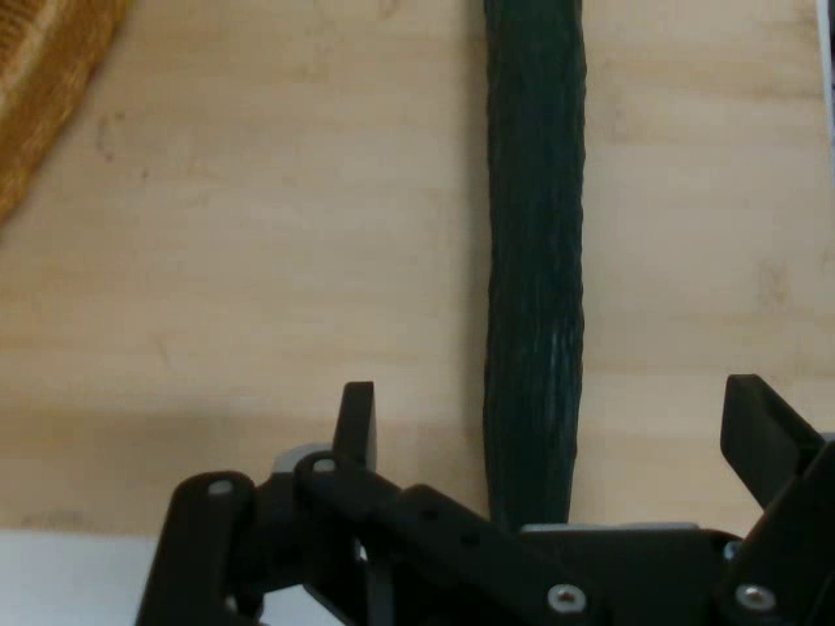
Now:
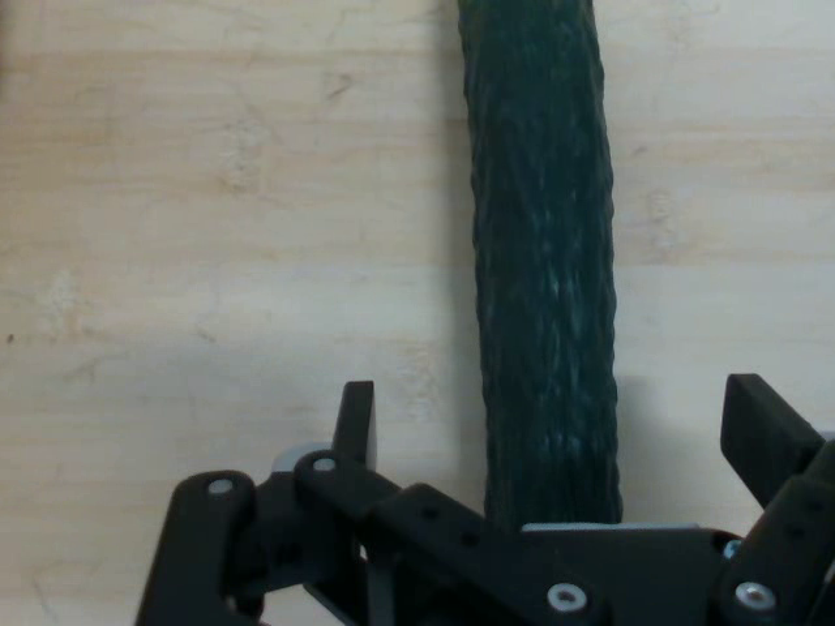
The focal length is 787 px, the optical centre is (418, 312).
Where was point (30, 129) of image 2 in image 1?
[162, 27]
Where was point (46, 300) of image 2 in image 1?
[173, 147]
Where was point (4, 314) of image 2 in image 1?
[142, 156]
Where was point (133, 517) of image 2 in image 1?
[236, 298]
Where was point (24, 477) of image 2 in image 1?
[156, 268]
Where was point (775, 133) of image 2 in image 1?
[705, 56]
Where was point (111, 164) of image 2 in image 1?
[222, 55]
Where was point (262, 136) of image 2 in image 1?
[333, 40]
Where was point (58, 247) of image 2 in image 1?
[182, 111]
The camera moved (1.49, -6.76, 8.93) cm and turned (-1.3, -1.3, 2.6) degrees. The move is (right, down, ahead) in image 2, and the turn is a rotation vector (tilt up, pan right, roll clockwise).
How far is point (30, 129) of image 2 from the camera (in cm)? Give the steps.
Match in image 1: (162, 27)
Lens distortion: small
Corrected for the turn = (162, 27) rotated by (1.3, 1.3, -2.6) degrees = (167, 20)
Shift in x = 167 − 30 = 137 px
Pixels from centre = 167 − 418 = -251 px
Depth = (focal length × move right − pixels from centre × move ahead) ÷ shift = (787 × 1.49 − (-251) × 8.93) ÷ 137 = (1172.63 − (-2241.43)) ÷ 137 = 3414.06 ÷ 137 = 24.9 cm
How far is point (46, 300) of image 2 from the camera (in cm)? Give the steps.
Match in image 1: (173, 147)
Lens distortion: small
Corrected for the turn = (173, 147) rotated by (1.3, 1.3, -2.6) degrees = (184, 140)
Shift in y = 140 − 300 = -160 px
Pixels from centre = 140 − 312 = -172 px
Depth = (focal length × move down − pixels from centre × move ahead) ÷ shift = (787 × (-6.76) − (-172) × 8.93) ÷ (-160) = (-5320.12 − (-1535.96)) ÷ (-160) = -3784.16 ÷ (-160) = 23.7 cm
